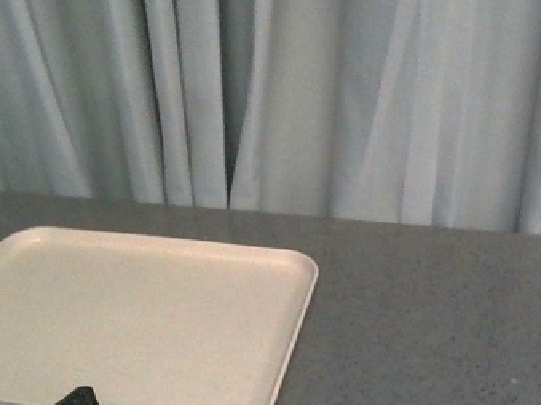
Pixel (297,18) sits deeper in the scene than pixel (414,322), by 0.08 meters.
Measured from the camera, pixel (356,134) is 0.60 meters away.
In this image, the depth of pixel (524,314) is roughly 0.50 meters.
